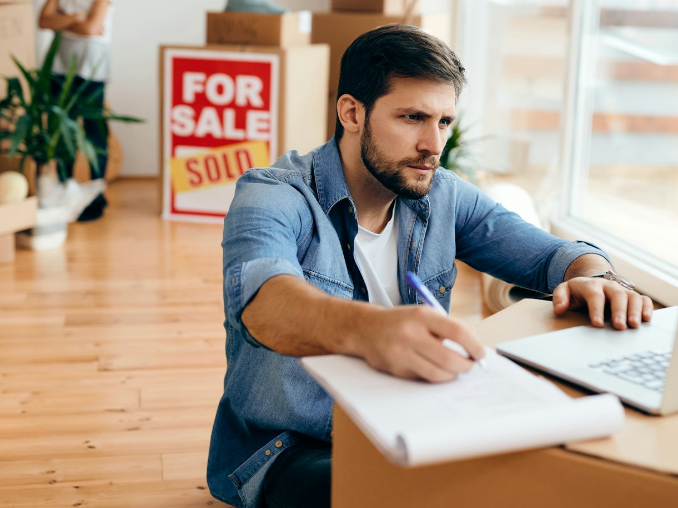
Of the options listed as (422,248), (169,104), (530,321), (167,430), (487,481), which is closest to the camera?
(487,481)

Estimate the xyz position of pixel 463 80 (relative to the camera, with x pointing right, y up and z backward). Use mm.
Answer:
(189, 265, -1349)

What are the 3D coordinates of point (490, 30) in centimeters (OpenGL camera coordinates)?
(76, 112, -443)

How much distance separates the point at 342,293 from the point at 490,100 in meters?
3.36

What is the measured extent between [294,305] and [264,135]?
3.00 meters

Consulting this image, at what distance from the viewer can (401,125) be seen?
129cm

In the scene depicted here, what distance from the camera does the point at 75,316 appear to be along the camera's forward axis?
2.76 meters

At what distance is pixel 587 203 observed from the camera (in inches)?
135

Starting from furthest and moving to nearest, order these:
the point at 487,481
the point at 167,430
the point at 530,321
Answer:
1. the point at 167,430
2. the point at 530,321
3. the point at 487,481

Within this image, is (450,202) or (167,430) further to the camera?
(167,430)

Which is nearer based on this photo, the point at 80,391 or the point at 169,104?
the point at 80,391

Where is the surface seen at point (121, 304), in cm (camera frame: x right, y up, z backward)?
(-69, -16, -288)

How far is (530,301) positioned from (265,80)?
2828 millimetres

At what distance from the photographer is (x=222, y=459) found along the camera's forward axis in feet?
4.80

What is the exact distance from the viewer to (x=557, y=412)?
0.74 meters

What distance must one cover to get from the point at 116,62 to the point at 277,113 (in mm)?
1446

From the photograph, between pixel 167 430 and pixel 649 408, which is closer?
pixel 649 408

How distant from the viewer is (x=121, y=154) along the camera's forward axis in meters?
4.86

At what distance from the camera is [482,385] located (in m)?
0.83

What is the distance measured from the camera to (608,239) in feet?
10.5

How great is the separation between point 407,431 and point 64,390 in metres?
1.67

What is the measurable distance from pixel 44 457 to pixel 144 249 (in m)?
1.77

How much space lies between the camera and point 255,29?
3893 millimetres
